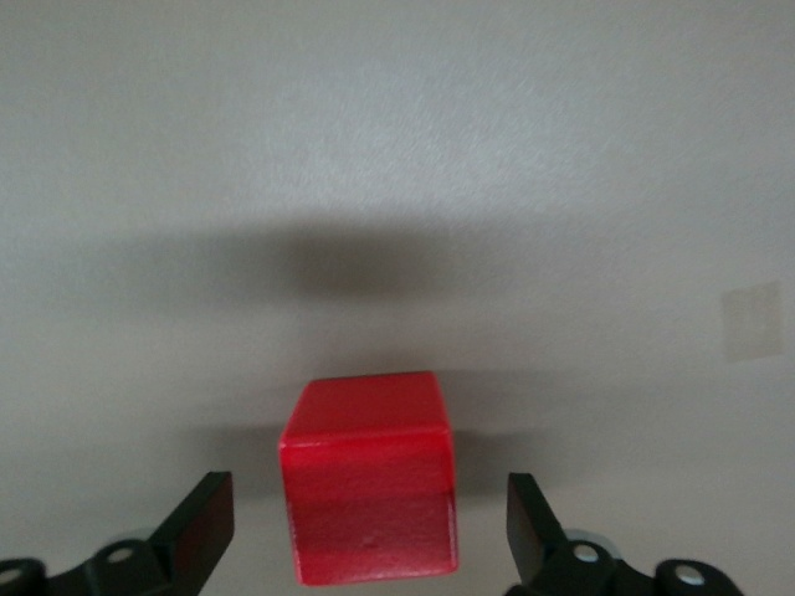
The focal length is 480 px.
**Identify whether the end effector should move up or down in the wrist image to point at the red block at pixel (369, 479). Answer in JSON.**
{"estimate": "up"}

